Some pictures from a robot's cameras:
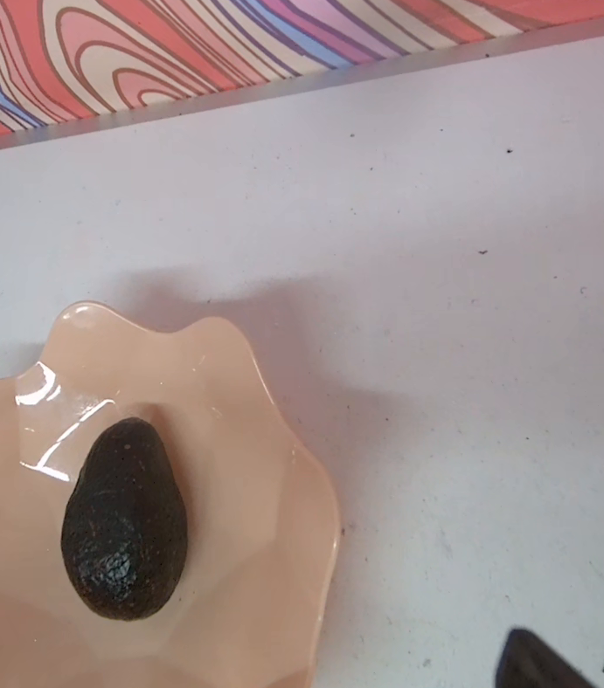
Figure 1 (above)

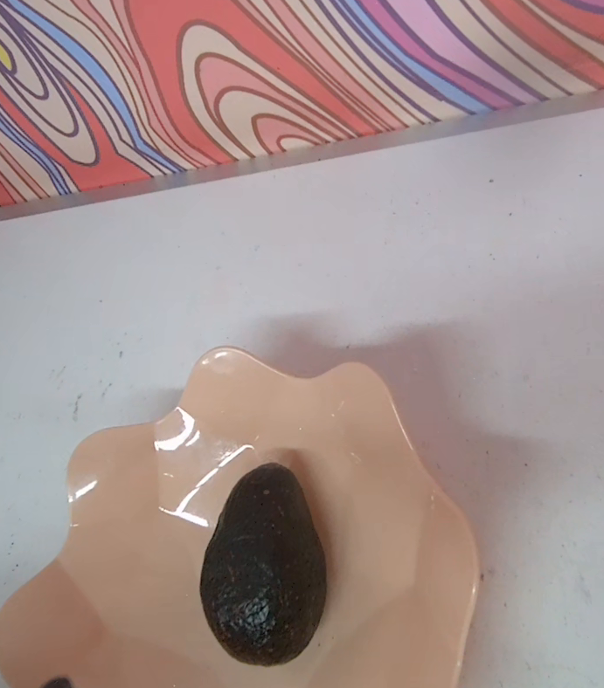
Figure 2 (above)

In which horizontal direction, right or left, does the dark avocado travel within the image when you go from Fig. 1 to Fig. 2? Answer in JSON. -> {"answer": "right"}
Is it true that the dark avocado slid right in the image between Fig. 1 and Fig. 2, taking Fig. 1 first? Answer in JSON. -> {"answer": "yes"}
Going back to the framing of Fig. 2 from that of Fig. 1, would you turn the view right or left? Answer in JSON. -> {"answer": "left"}
